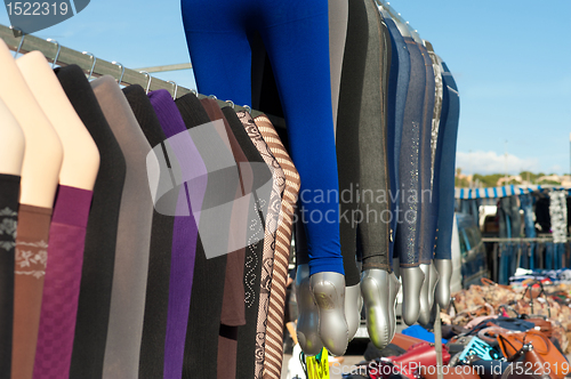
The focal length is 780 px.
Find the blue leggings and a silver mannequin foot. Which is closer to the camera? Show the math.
Blue leggings: pixel (426, 167), depth ≈ 264.5 cm
Silver mannequin foot: pixel (306, 314), depth ≈ 208.1 cm
Compare the depths: 208.1 < 264.5
Answer: silver mannequin foot
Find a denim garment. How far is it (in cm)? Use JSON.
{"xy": [396, 112], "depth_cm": 255.8}
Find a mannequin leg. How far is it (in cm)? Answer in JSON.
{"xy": [313, 144], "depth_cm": 200.1}
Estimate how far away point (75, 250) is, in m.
1.480
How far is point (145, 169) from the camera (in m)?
1.562
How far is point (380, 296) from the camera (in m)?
2.198
